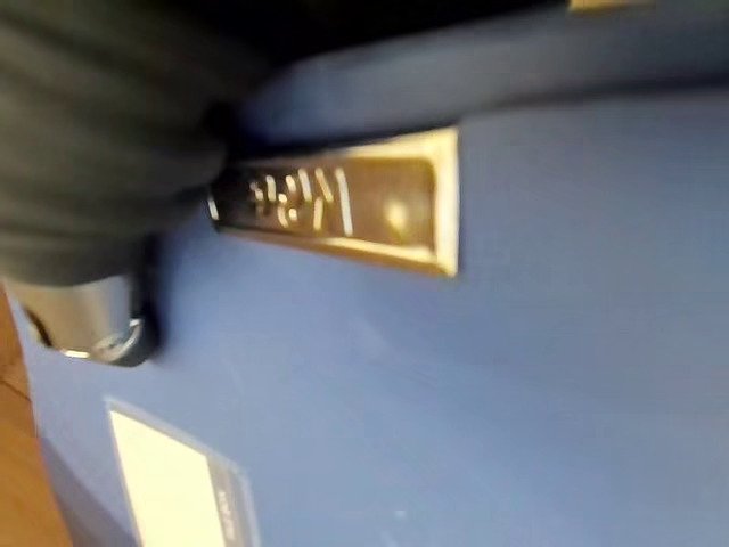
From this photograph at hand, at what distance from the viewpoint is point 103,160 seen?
7.8cm

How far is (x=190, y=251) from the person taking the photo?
0.379ft

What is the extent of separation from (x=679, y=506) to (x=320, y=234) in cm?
9.2

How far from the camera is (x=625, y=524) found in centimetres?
6.9

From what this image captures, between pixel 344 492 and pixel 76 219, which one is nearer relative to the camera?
pixel 76 219

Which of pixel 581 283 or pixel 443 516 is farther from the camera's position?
pixel 443 516

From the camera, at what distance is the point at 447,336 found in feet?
0.257

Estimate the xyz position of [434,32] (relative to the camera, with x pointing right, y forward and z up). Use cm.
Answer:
(1.4, 6.3, 4.6)

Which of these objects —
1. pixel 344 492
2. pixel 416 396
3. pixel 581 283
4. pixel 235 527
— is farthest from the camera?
pixel 235 527

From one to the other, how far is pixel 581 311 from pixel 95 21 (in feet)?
0.363

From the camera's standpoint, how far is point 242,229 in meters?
0.101

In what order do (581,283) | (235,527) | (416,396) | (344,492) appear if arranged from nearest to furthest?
(581,283) < (416,396) < (344,492) < (235,527)

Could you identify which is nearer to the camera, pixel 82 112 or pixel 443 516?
pixel 82 112

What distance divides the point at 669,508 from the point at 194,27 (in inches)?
5.28

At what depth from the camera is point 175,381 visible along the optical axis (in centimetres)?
14.7

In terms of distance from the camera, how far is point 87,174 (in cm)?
8.1

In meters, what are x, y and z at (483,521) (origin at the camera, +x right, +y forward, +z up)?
(0.032, 0.087, -0.059)

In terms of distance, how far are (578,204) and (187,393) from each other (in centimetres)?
15.1

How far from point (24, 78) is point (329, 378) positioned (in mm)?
97

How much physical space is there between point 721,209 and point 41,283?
0.162 m

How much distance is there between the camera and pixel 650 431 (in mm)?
63

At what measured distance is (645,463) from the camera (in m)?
0.065

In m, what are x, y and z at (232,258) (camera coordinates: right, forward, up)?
(-0.038, 0.107, 0.009)
